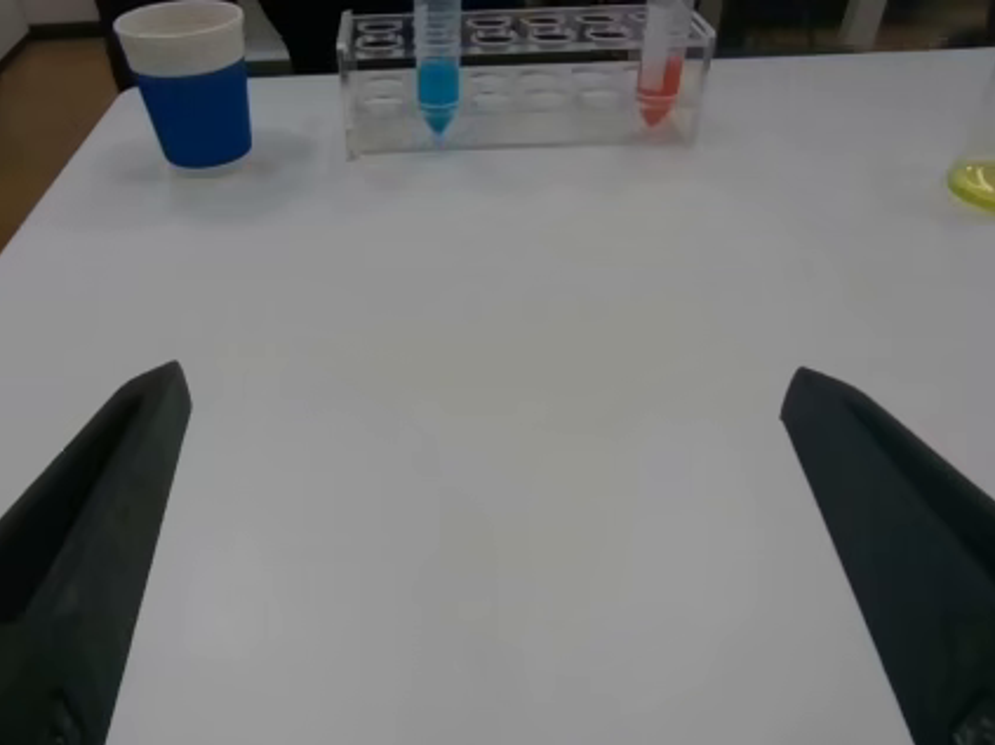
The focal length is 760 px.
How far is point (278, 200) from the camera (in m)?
0.47
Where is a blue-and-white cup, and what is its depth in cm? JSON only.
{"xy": [201, 104], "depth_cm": 46.4}
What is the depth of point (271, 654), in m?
0.24
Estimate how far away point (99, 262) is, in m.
0.42
